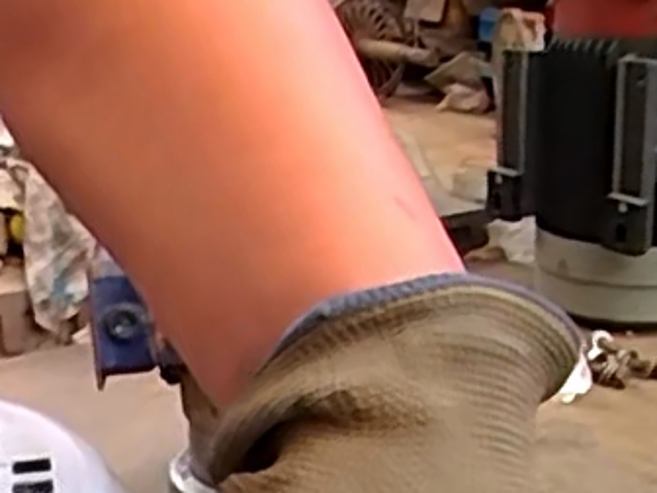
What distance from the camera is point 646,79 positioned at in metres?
1.361

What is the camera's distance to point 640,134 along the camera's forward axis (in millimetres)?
1403

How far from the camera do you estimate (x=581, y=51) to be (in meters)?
1.427

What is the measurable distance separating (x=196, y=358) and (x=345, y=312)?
73 millimetres

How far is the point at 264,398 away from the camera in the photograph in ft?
0.716

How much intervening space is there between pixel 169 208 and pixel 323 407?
7.9 centimetres

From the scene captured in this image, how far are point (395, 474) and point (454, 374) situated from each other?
0.076 feet

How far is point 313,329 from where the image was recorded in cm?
21.4

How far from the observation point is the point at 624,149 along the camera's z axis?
1414 millimetres

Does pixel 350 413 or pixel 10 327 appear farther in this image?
pixel 10 327

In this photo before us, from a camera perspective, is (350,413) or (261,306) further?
(261,306)

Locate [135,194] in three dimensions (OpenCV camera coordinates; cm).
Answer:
(-4.8, -1.3, 27.4)

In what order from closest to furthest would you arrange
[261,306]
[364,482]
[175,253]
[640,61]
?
[364,482] → [261,306] → [175,253] → [640,61]

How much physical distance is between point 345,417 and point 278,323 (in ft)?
0.117

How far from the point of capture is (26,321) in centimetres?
141.9

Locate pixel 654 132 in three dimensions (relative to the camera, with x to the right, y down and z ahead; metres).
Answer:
(0.424, -0.149, 1.399)

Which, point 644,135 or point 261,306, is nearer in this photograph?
point 261,306

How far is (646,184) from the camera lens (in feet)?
4.539

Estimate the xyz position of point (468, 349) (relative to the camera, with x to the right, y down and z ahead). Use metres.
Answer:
(0.027, 0.020, 0.213)

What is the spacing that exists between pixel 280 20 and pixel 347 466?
0.440 ft

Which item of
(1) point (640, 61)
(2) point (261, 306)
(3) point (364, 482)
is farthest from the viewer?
(1) point (640, 61)

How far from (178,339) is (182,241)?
34mm

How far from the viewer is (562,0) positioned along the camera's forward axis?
149.1 centimetres
